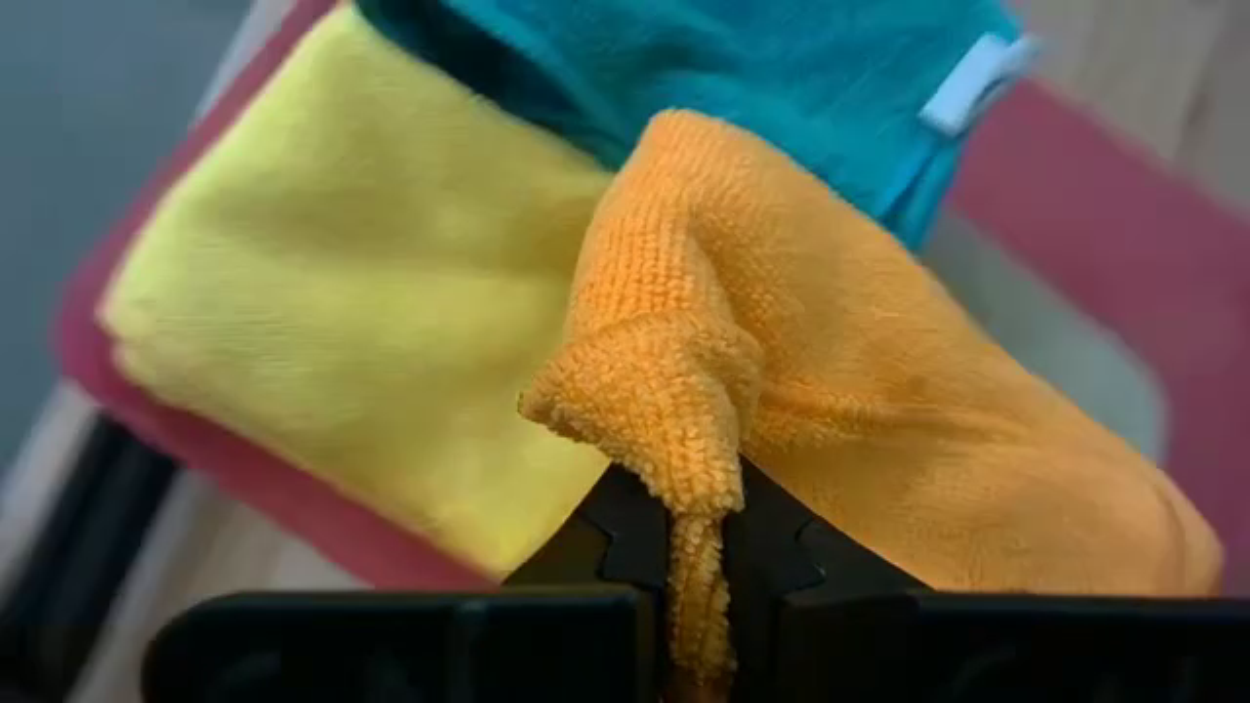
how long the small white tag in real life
Roughly 3.0 cm.

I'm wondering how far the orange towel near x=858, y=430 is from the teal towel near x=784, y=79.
Roughly 9.2 cm.

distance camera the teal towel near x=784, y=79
Roughly 16.0 cm.

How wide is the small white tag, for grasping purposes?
Roughly 1.3 cm.

